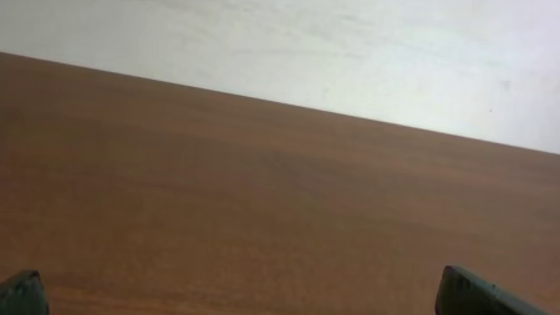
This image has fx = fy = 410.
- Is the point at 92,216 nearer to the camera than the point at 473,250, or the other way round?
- the point at 92,216
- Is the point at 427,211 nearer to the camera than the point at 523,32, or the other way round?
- the point at 427,211
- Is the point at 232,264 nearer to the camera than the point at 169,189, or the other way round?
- the point at 232,264
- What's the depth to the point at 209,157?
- approx. 18.1 inches
